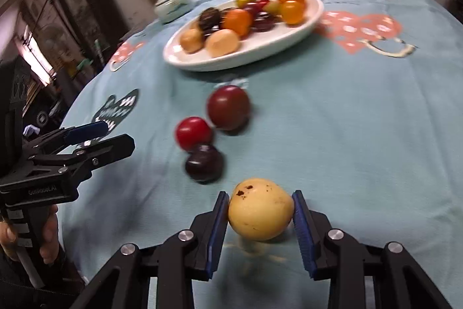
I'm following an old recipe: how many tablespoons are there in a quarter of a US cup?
4 tablespoons
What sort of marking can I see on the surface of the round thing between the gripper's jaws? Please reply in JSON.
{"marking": "small dark brown spots"}
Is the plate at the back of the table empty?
No, it has several round, fruit-like items on it.
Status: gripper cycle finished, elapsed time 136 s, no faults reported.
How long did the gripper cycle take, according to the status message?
136 seconds
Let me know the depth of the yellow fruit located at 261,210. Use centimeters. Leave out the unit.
9.5
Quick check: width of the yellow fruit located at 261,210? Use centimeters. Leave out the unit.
3.4
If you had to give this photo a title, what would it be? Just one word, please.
Grasping
